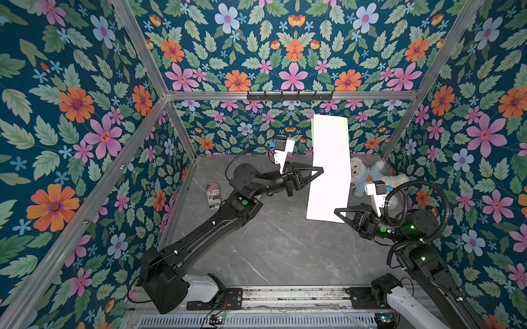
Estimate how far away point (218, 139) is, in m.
1.169
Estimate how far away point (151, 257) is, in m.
0.412
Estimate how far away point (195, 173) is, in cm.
116.5
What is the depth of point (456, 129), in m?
0.775
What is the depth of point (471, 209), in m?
0.720
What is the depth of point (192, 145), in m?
1.209
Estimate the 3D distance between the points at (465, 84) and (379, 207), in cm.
62.5
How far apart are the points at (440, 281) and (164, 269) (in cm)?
63.1
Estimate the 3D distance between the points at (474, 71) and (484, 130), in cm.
21.4
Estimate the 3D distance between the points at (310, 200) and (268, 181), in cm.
14.3
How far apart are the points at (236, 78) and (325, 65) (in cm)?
38.9
